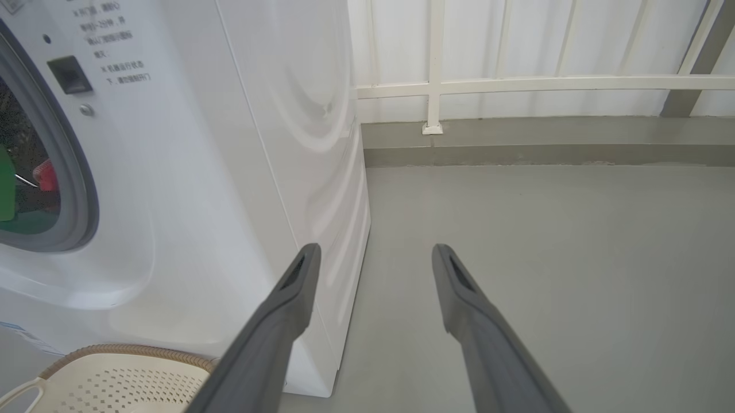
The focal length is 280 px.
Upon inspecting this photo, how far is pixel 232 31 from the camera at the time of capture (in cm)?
18.1

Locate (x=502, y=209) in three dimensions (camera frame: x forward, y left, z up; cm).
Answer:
(80.2, -38.7, 6.0)

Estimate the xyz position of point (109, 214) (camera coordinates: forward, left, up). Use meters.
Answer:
(0.255, 0.238, 0.015)

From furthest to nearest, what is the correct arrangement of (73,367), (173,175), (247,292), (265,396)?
(73,367) → (247,292) → (173,175) → (265,396)

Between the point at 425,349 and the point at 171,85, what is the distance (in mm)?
505

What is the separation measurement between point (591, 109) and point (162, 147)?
1423mm

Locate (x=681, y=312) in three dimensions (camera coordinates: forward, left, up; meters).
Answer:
(0.502, -0.597, -0.155)

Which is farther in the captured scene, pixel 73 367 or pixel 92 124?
pixel 73 367

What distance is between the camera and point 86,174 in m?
0.228

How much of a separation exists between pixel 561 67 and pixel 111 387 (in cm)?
141.1

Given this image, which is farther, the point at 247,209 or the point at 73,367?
the point at 73,367

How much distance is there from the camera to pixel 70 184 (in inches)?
9.17

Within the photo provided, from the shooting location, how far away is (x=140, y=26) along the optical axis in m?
0.133

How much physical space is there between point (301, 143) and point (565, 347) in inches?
21.33

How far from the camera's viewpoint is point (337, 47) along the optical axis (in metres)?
0.423

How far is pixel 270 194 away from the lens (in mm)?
238

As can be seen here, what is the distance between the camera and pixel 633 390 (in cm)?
41.5

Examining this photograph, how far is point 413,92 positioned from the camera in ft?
3.435

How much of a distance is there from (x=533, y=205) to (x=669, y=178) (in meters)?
0.483

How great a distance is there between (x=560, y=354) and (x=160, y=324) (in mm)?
607

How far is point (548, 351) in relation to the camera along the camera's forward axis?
0.479 metres

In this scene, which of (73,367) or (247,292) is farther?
(73,367)

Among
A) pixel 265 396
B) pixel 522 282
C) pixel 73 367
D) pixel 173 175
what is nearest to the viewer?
pixel 265 396
